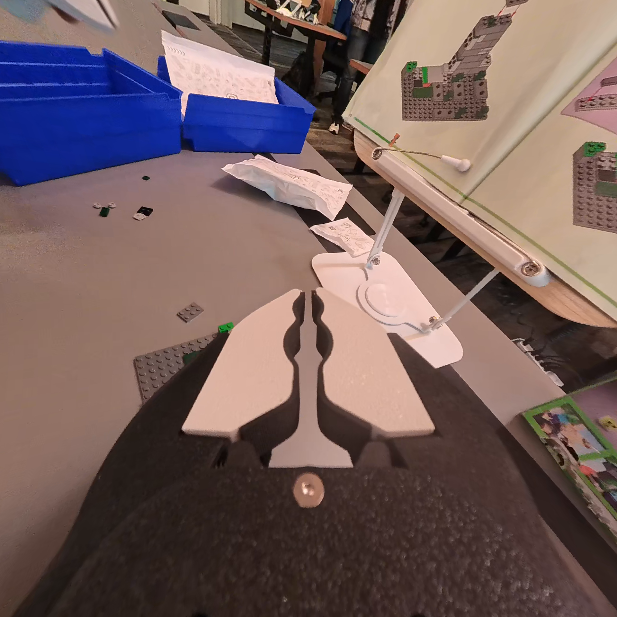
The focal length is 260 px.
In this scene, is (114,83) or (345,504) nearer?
(345,504)

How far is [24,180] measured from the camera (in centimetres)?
35.7

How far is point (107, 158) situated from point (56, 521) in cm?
48.6

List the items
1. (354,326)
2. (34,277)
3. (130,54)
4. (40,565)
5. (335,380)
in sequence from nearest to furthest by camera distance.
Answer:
(335,380) → (354,326) → (40,565) → (34,277) → (130,54)

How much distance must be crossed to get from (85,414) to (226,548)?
250mm

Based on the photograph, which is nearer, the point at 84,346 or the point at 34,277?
the point at 84,346

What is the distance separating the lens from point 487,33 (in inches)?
9.06

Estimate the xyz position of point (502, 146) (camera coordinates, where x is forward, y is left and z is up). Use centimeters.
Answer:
(22.1, -16.5, 13.8)

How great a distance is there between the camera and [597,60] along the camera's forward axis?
0.610ft

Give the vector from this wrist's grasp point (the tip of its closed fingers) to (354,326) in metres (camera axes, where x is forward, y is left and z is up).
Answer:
(-0.045, -0.017, -0.016)

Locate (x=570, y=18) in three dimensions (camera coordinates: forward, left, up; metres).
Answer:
(0.194, -0.196, 0.218)

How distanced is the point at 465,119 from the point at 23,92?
2.223 feet

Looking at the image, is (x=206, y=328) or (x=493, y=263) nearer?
(x=493, y=263)

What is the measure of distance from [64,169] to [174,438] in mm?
519

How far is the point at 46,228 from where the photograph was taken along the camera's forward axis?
0.325 m

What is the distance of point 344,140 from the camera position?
3.035m

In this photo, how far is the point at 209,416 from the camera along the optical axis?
0.067m

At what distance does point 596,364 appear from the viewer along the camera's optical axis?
5.063 ft

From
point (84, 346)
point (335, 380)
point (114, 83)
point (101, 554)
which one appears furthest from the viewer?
point (114, 83)

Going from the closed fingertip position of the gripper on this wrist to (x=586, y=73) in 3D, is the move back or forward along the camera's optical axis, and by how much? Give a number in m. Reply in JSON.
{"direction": "forward", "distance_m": 0.045}

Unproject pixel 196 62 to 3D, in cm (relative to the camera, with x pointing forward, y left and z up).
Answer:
(57.1, 24.6, 54.4)

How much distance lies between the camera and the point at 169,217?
39.4 cm

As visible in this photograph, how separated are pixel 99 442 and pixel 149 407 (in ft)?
0.666

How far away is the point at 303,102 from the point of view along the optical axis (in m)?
0.611

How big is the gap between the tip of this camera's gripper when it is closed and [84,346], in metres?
0.245

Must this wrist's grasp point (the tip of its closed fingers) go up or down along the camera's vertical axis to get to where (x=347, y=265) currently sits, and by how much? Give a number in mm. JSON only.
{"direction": "up", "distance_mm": 61}

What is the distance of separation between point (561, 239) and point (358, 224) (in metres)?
0.355
